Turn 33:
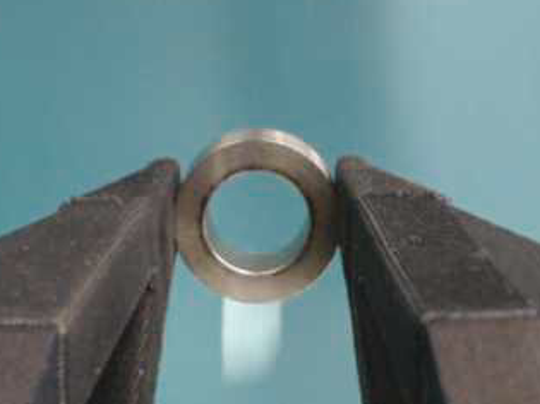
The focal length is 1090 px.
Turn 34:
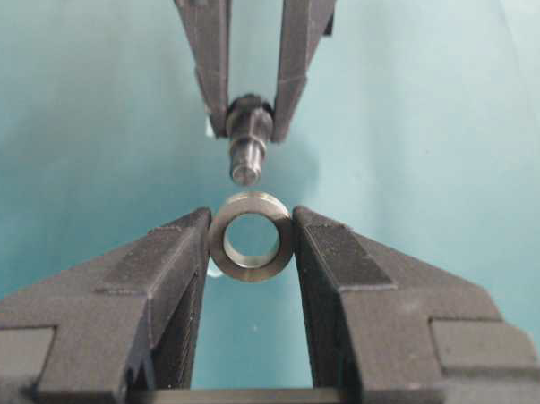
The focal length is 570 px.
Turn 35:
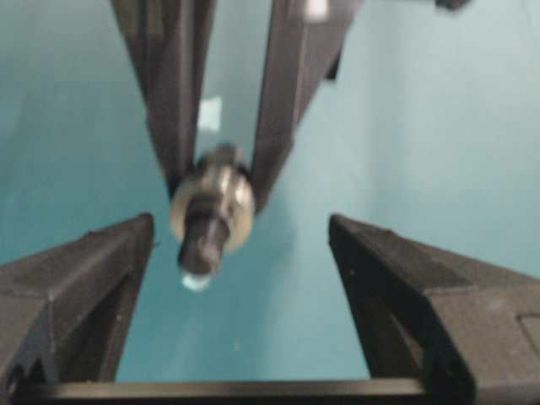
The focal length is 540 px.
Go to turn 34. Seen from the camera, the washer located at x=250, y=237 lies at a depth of 23 cm.
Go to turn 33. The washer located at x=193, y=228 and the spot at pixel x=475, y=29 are 9 cm apart.
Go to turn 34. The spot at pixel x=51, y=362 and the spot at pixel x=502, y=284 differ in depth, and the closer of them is the spot at pixel x=51, y=362.
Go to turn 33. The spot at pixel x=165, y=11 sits 21 cm from the camera.
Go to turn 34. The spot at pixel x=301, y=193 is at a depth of 24 cm.
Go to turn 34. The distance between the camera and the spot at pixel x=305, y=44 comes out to 14 cm.
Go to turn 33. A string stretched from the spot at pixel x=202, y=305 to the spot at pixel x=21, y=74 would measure 6 cm.
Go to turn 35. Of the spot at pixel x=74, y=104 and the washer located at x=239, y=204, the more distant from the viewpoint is the spot at pixel x=74, y=104.
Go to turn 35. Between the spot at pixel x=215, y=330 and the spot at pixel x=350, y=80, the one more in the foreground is the spot at pixel x=215, y=330.
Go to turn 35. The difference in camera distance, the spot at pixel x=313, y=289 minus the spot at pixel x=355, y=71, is -4 cm.
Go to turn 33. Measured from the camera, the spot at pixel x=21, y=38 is 21 cm away.
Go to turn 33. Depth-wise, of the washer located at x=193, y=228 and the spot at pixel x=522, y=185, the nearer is the washer located at x=193, y=228.
